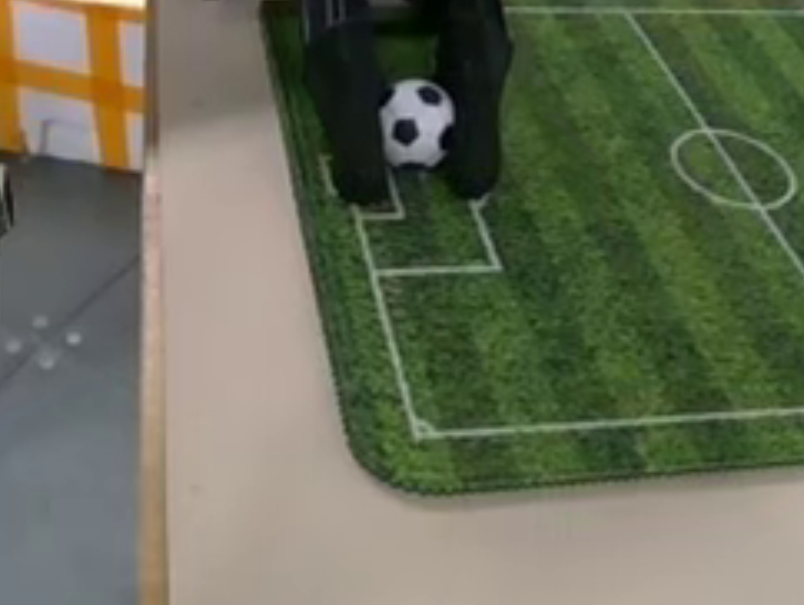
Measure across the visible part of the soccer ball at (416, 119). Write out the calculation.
Actual span ≈ 2.1 cm
Edges: (416, 81), (416, 167)
Span in pixels = 167 − 81 = 86 px
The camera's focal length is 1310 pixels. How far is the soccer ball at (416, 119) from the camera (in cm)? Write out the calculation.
Distance = focal length × actual span / span in pixels = 1310 × 2.1 / 86 = 32.0 cm
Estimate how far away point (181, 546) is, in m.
0.227
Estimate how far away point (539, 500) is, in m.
0.245
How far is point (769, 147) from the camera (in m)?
0.356
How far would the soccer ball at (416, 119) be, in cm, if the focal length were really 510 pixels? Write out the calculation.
Distance = focal length × actual span / span in pixels = 510 × 2.1 / 86 = 12.5 cm
